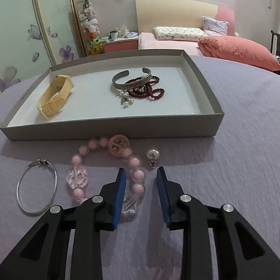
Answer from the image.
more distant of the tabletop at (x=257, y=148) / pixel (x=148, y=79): pixel (x=148, y=79)
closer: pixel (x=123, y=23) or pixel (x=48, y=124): pixel (x=48, y=124)
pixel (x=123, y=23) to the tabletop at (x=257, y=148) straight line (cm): 217.0
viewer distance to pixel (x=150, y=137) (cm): 15.3
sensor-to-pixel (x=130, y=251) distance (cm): 8.9
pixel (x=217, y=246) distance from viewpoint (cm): 4.8
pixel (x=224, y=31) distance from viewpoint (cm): 129.3
